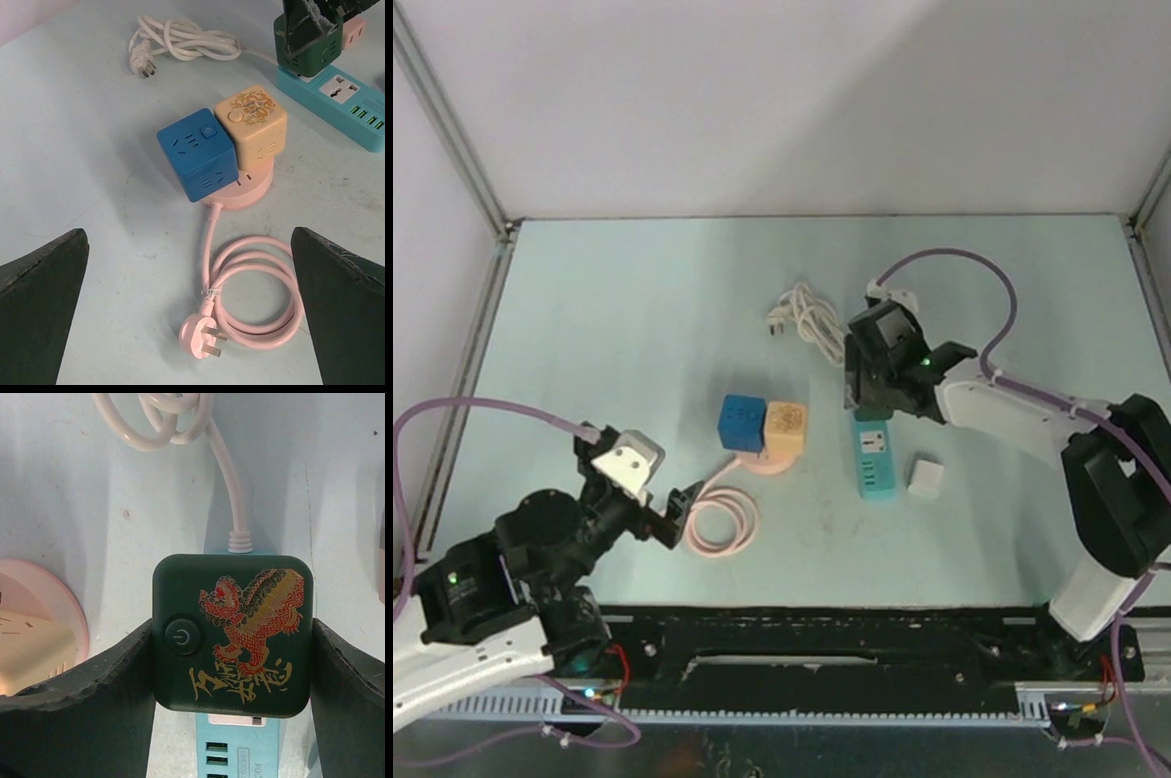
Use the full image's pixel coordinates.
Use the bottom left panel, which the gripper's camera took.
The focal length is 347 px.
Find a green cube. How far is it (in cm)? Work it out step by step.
Pixel: (245, 609)
Endpoints: (152, 635), (311, 637)
Span in pixels = √((311 − 152)² + (637 − 635)²) = 159 px
Actual span ≈ 5.4 cm
Distance = focal length × actual span / span in pixels = 347 × 5.4 / 159 = 11.8 cm
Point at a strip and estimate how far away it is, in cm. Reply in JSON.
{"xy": [237, 754], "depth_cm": 17.9}
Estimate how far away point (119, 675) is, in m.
0.094
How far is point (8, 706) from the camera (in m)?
0.060
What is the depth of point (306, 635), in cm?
11.4
